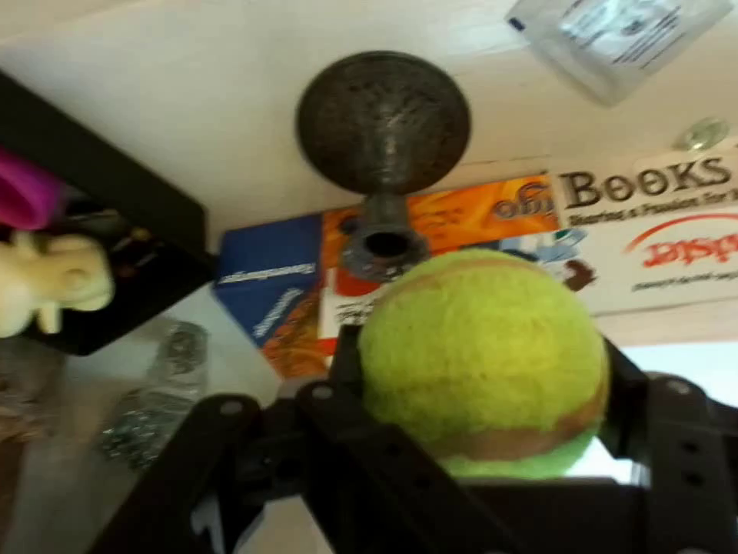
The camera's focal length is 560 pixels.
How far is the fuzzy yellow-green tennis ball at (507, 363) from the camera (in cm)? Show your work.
Physical size: about 5.9 cm
Opposite edges: (360, 362), (609, 364)
Size in the image = sqrt((609 - 360)^2 + (364 - 362)^2) = 249 px
Distance from the camera = focal length * physical size / size in the image = 560 * 5.9 / 249 = 13.3 cm
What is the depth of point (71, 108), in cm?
29.9
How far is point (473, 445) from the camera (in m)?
0.127
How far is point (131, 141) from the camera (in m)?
0.316
